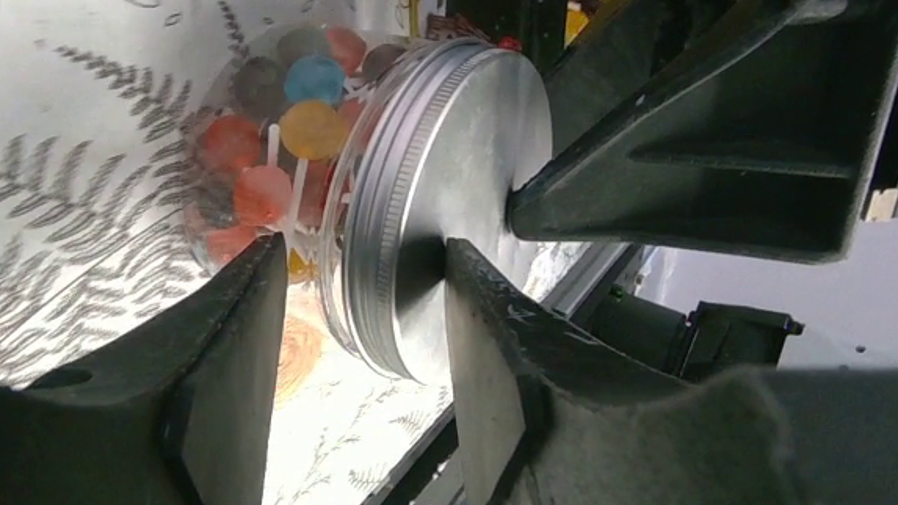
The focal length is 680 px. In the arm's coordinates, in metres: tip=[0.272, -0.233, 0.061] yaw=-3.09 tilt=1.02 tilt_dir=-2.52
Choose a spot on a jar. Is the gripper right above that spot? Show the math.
Jar: pixel (373, 135)
Going straight down, the gripper lands at: (241, 205)
Gap right in the picture ≈ -0.003 m
Gap up in the picture ≈ 0.028 m
Picture right, in the arm's axes = (cos(yaw), sin(yaw)) = (cos(-3.09), sin(-3.09)) = (-0.999, -0.052)
Picture up, in the arm's axes = (-sin(yaw), cos(yaw)) = (0.052, -0.999)
Move = gap right × picture right + gap up × picture up = -0.003 × (-0.999, -0.052) + 0.028 × (0.052, -0.999) = (0.004, -0.028) m
New position = tip + move = (0.272, -0.233) + (0.004, -0.028) = (0.276, -0.261) m
Length of the move = √(0.004² + (-0.028)²) = 0.028 m
Lined up (within 0.02 m)? 0.028 ≥ 0.02, so no
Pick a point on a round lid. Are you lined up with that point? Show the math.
Round lid: pixel (461, 140)
Going straight down, the gripper lands at: (241, 205)
Gap right in the picture ≈ 0.013 m
Gap up in the picture ≈ 0.025 m
Picture right, in the arm's axes = (cos(yaw), sin(yaw)) = (cos(-3.09), sin(-3.09)) = (-0.999, -0.052)
Picture up, in the arm's axes = (-sin(yaw), cos(yaw)) = (0.052, -0.999)
Move = gap right × picture right + gap up × picture up = 0.013 × (-0.999, -0.052) + 0.025 × (0.052, -0.999) = (-0.012, -0.026) m
New position = tip + move = (0.272, -0.233) + (-0.012, -0.026) = (0.260, -0.259) m
Length of the move = √((-0.012)² + (-0.026)²) = 0.029 m
Lined up (within 0.02 m)? 0.029 ≥ 0.02, so no
